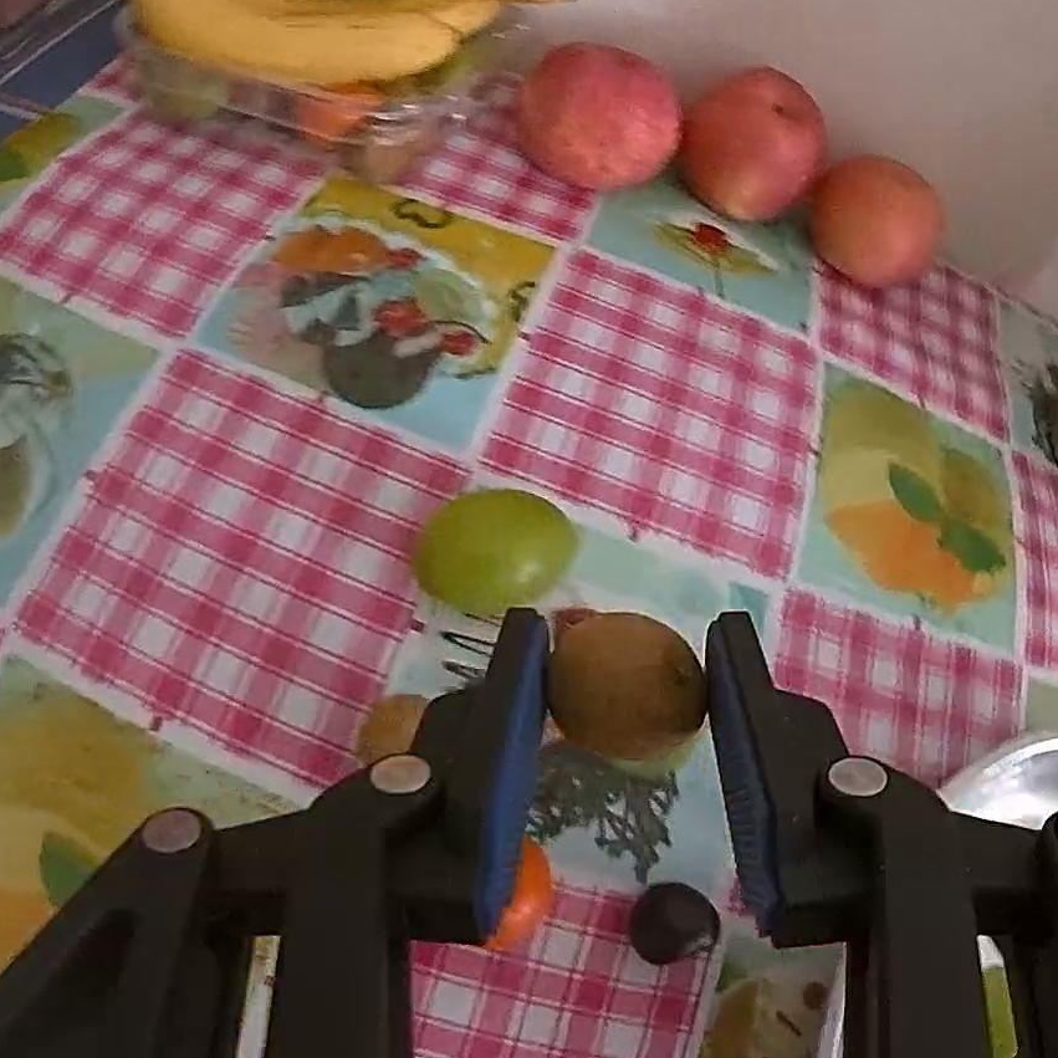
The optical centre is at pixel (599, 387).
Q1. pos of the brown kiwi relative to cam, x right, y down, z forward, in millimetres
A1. (1, 39, 114)

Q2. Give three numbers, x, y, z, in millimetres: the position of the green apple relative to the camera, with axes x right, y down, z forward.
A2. (-36, 35, 223)

